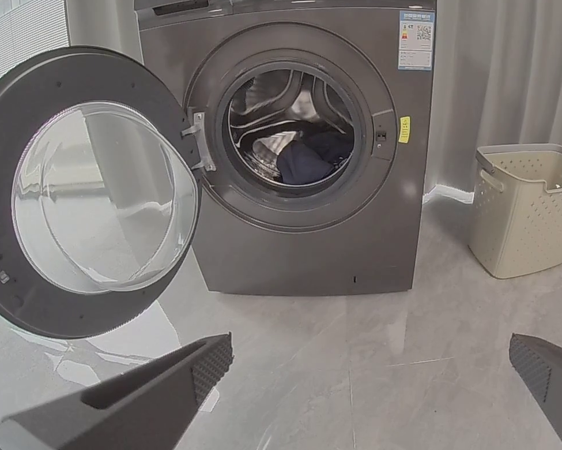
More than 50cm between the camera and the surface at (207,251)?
yes
